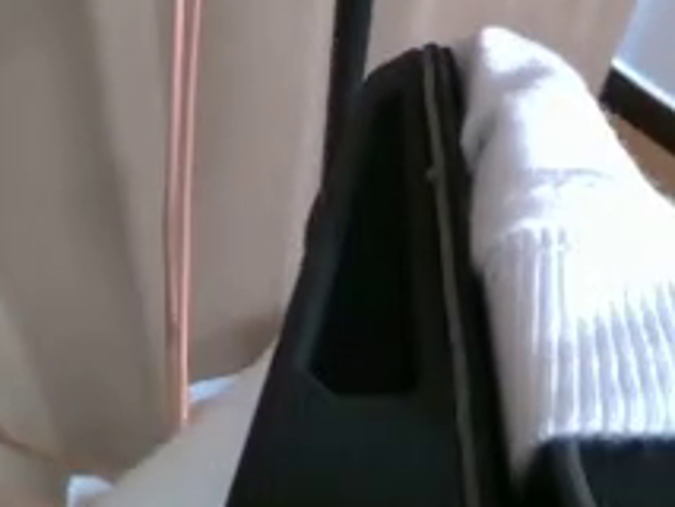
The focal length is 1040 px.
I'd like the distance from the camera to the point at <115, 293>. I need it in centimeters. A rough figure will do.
About 111 cm from the camera.
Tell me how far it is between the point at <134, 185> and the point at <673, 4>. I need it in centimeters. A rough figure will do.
The distance is about 105 cm.
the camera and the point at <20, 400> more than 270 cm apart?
No
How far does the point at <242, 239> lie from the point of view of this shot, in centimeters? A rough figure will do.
Approximately 122 cm.
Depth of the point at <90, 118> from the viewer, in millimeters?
Roughly 877 mm.
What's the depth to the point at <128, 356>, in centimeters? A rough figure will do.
About 122 cm.
